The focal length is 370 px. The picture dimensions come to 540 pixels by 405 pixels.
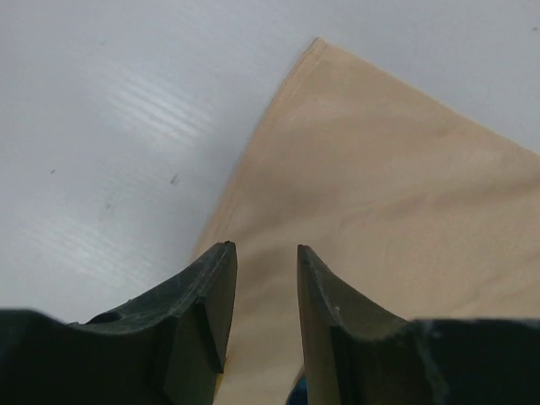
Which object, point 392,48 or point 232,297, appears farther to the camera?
point 392,48

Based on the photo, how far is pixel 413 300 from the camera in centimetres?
20.2

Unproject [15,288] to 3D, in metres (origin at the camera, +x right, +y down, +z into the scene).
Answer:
(-0.126, 0.043, 0.179)

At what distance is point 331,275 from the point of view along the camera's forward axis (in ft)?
0.34

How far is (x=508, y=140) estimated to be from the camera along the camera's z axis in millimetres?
197

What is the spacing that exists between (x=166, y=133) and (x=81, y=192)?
0.164 ft

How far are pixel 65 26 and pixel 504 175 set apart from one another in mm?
235

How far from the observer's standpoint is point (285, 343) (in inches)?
7.75

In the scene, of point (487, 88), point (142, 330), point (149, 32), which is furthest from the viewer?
point (487, 88)

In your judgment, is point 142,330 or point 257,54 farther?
point 257,54

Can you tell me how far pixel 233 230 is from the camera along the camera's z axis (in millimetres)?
187

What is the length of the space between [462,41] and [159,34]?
0.15m

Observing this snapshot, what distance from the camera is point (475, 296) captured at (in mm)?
206

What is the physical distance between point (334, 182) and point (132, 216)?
10.3cm

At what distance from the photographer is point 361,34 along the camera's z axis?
18.2 centimetres

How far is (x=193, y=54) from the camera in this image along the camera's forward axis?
17.5cm

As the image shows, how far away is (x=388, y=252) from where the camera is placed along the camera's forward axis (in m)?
0.20

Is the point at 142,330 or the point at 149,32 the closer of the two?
the point at 142,330

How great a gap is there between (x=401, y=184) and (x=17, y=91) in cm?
19.2

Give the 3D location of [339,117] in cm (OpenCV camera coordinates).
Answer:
(3.6, -4.3, 18.6)

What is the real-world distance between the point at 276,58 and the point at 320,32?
0.083 feet

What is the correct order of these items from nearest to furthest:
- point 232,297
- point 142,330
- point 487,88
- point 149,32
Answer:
point 142,330
point 232,297
point 149,32
point 487,88

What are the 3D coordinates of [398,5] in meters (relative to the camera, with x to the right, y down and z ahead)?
(0.065, -0.099, 0.182)
